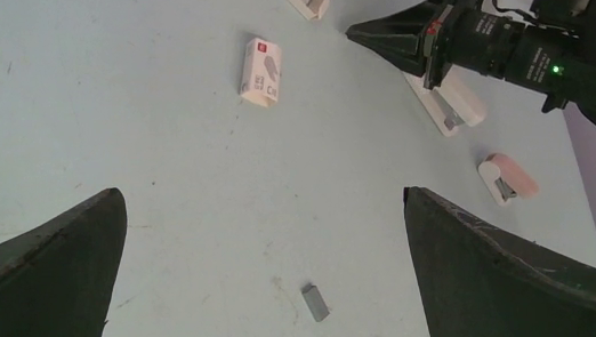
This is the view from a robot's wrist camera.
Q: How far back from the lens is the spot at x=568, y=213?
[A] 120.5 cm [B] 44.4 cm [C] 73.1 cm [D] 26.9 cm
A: [C] 73.1 cm
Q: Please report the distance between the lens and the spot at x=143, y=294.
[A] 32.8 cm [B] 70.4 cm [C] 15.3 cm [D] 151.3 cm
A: [A] 32.8 cm
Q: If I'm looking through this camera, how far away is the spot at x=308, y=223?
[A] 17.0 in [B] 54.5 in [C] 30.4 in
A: [A] 17.0 in
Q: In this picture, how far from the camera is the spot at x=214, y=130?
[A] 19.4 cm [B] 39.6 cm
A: [B] 39.6 cm
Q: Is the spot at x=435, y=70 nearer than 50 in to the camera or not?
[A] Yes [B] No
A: [A] Yes
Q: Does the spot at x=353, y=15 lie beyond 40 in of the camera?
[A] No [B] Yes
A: [A] No
